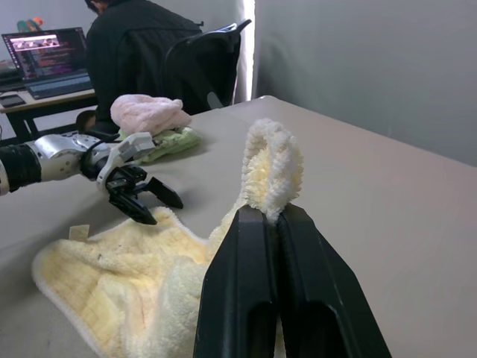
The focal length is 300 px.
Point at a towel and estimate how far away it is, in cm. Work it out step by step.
Pixel: (138, 113)
Endpoints: (111, 114), (190, 116)
Span in pixels = sqrt((190 - 111)^2 + (116 - 114)^2) = 79 px
Physical span: about 16.6 cm
Distance = focal length * physical span / span in pixels = 300 * 16.6 / 79 = 63.0 cm
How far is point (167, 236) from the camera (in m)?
0.401
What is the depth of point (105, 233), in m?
0.416
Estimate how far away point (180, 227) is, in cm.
41.6
